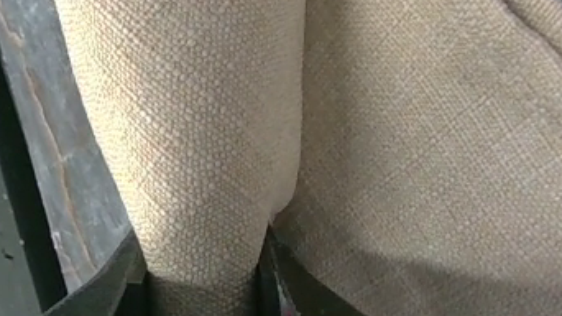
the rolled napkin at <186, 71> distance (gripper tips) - 5.7 cm
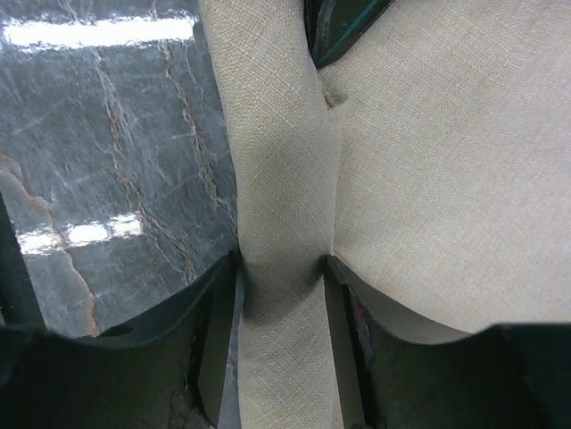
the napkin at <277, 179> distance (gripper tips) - 4.2 cm
